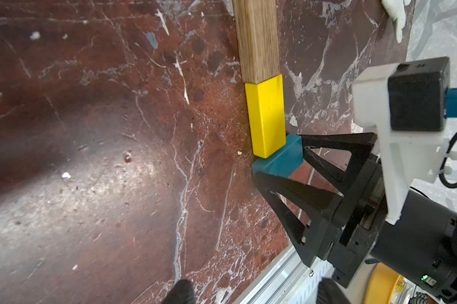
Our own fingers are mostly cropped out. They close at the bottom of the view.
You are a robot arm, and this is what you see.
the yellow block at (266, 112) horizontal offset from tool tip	right 0.3 inches
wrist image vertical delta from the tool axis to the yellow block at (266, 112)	up 0.8 inches
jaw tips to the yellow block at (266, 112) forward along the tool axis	5.1 inches
